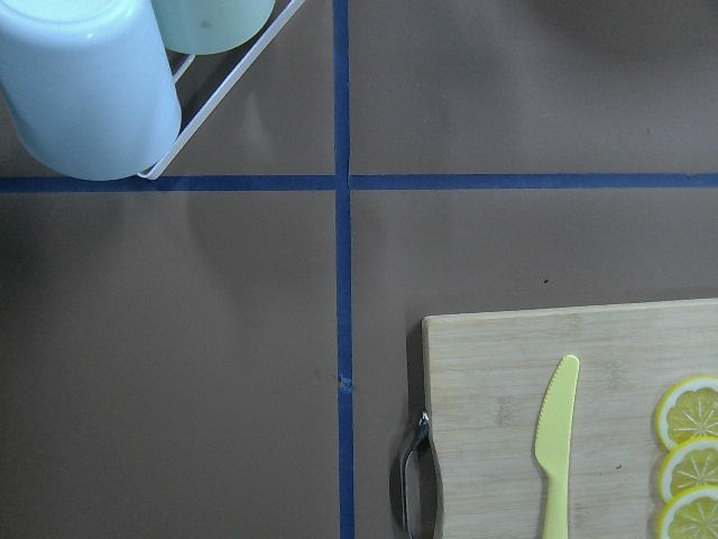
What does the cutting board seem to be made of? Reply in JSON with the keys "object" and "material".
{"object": "cutting board", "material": "wood or bamboo"}

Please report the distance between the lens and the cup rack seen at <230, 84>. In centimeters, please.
Approximately 33.6 centimetres.

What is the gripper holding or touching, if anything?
Nothing visible; no gripper in view

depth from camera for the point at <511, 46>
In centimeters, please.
Approximately 34.3 centimetres.

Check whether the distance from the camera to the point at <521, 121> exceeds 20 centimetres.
Yes.

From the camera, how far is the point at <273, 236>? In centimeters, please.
Approximately 34.3 centimetres.

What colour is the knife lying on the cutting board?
Pale yellow-green

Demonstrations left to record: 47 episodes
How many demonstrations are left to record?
47 episodes

